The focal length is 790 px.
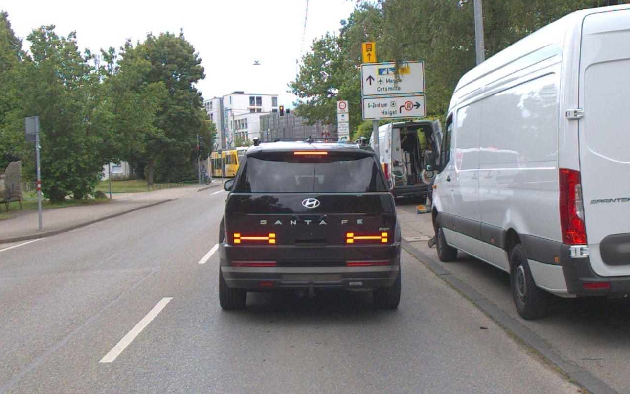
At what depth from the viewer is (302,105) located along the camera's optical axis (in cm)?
6688

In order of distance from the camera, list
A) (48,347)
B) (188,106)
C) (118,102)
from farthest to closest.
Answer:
(188,106) → (118,102) → (48,347)

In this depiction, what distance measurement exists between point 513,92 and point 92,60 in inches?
1180

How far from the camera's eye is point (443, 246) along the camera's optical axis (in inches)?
481

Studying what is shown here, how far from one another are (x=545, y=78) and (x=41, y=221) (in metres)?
21.3

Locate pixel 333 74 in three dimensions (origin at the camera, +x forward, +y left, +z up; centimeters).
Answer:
(6466, -156, 961)

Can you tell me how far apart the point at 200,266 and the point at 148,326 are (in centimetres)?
432

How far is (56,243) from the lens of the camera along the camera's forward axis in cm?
1764

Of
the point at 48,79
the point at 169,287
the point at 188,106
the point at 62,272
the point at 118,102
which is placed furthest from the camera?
the point at 188,106

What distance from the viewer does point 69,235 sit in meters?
20.2

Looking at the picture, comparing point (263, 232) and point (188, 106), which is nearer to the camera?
point (263, 232)

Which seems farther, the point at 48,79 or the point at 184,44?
the point at 184,44

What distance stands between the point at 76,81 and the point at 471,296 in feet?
97.4

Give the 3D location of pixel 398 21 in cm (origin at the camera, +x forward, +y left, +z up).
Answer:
(2801, -299, 598)

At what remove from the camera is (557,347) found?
21.3ft

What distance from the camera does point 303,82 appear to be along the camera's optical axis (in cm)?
6436

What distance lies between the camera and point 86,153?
34.6 m

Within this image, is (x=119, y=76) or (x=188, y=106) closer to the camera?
(x=119, y=76)

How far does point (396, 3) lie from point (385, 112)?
3290 millimetres

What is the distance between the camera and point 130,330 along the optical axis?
727cm

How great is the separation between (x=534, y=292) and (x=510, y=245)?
72 cm

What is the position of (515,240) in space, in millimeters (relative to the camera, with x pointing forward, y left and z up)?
(8126, -2055, -421)

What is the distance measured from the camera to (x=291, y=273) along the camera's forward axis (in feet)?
24.7
